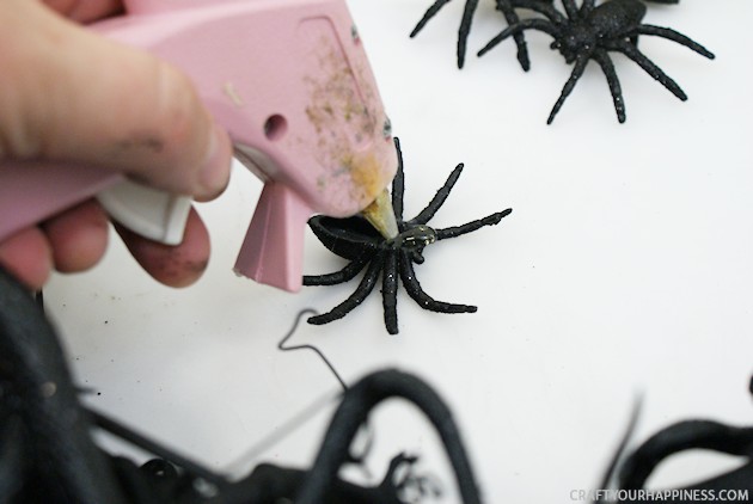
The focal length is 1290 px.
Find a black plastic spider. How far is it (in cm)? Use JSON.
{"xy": [387, 253], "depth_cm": 29.5}
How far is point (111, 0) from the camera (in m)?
0.256
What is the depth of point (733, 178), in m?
0.311
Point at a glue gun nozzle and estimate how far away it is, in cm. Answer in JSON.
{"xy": [381, 215], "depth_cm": 28.1}
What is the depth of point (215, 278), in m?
0.302
